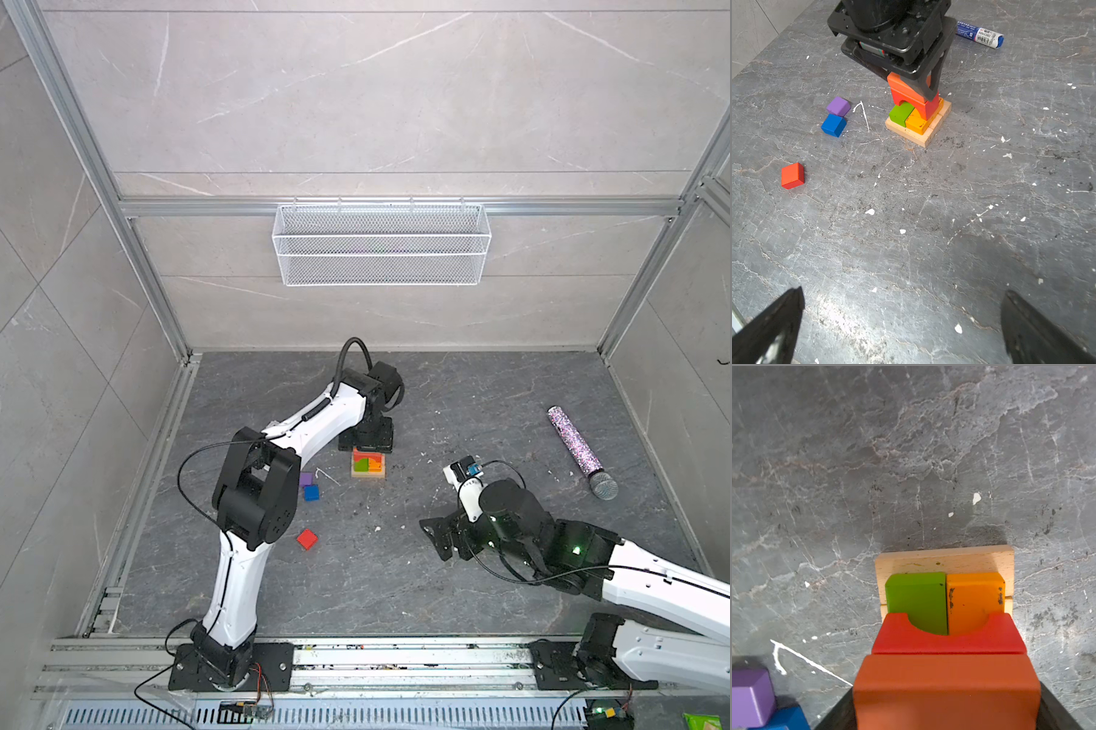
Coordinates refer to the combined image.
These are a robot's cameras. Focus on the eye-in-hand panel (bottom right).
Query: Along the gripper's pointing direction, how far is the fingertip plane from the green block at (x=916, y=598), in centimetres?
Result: Around 3.8 cm forward.
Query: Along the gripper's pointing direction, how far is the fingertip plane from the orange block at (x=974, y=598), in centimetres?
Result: Around 3.7 cm forward.
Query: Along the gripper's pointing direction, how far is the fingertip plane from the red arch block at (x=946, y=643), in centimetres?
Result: Around 1.1 cm forward.
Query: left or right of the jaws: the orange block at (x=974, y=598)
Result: Right, no doubt.
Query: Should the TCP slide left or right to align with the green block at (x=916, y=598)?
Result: Left, judging by the image.
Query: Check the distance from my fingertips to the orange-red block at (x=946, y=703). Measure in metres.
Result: 0.017 m.
